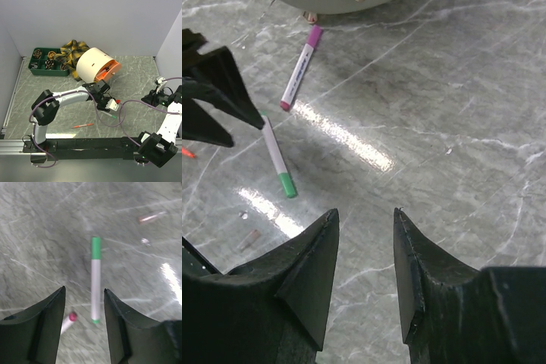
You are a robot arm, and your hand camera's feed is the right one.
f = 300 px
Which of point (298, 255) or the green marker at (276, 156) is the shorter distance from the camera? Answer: Point (298, 255)
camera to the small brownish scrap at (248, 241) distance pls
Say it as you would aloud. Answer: Thirty-seven centimetres
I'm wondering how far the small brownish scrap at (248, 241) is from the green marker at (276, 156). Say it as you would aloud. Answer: Eleven centimetres
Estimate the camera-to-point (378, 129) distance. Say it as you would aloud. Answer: Thirty-seven centimetres
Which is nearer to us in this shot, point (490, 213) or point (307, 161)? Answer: Point (490, 213)
